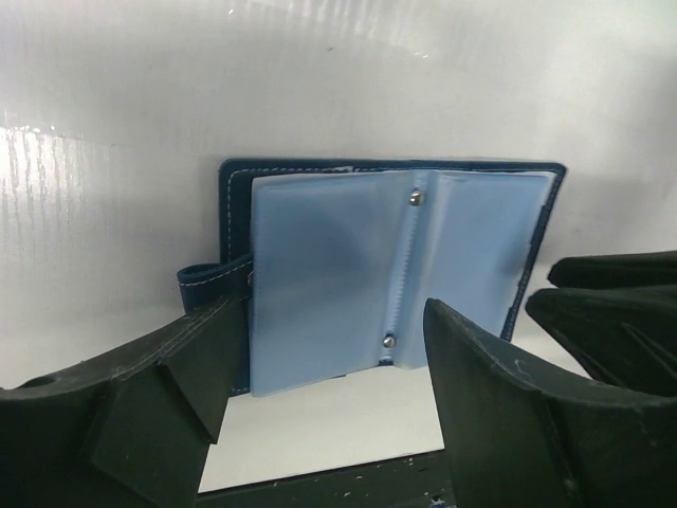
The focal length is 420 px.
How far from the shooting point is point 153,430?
0.083 m

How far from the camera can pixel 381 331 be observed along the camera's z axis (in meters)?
0.188

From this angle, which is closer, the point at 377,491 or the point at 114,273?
the point at 114,273

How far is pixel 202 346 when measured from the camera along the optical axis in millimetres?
110

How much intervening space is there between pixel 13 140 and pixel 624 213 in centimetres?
27.3

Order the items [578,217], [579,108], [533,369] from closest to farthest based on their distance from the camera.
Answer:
[533,369] < [579,108] < [578,217]

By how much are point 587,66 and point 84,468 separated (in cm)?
21.3

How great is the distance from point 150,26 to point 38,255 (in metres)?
0.078

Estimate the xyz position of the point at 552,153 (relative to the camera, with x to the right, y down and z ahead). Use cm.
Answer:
(9.6, -4.8, 18.8)

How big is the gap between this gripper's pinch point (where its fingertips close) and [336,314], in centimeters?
2.4

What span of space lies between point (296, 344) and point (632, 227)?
20.5 cm

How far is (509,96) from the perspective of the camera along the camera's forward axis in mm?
165

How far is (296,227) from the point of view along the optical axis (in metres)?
0.146

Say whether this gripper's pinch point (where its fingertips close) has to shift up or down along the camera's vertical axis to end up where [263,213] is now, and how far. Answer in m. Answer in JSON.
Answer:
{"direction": "up", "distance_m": 0.031}

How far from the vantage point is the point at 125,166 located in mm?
126

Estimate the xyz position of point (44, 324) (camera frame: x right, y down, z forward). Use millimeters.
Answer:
(-102, 23, 140)

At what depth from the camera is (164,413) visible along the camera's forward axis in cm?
8.8

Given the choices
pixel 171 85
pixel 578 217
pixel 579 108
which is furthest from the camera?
pixel 578 217

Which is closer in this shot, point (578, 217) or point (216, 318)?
point (216, 318)

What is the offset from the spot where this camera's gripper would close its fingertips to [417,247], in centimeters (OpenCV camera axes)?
(3.6, -2.1, 2.4)

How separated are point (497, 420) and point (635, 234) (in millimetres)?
224

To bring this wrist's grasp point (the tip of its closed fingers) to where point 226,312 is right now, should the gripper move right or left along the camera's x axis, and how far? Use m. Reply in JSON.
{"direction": "left", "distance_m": 0.032}

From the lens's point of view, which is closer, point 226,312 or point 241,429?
point 226,312

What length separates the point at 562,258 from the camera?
0.206m

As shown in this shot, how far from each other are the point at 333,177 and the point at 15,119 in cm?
9.4

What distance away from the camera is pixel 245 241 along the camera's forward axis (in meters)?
0.151

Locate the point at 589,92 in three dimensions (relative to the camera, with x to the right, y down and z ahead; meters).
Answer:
(0.108, -0.072, 0.179)
